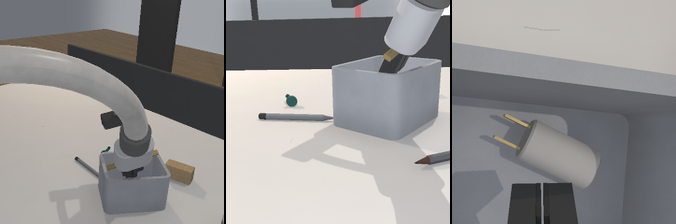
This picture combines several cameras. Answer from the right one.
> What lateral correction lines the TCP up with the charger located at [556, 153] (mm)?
I'd say 8 mm right.
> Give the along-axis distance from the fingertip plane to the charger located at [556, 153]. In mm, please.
Roughly 31 mm ahead of the tips.
